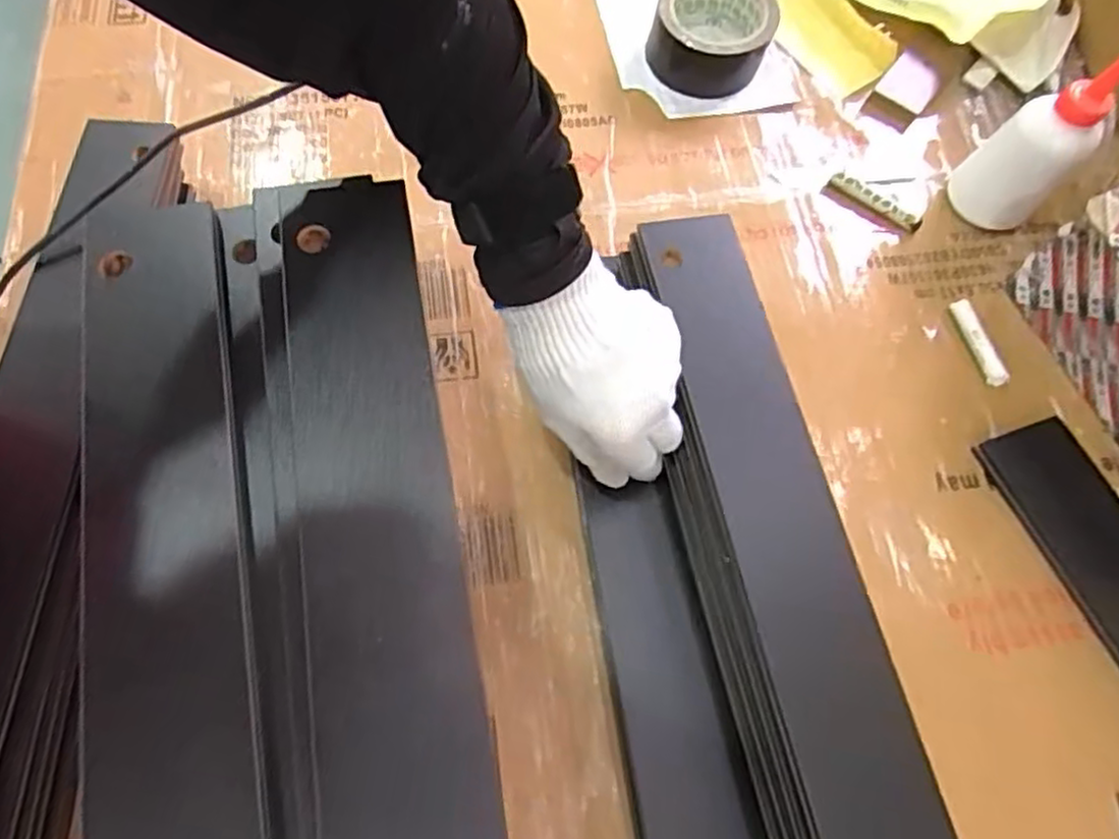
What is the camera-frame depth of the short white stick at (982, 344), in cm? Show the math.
Edges: (954, 301), (1002, 388)
Real size across the line of sight ≈ 7.0 cm
Apparent size = √((1002 - 954)² + (388 - 301)²) = 99 px
Focal length ≈ 710 px
Depth = focal length × real size / apparent size = 710 × 7.0 / 99 = 50.2 cm
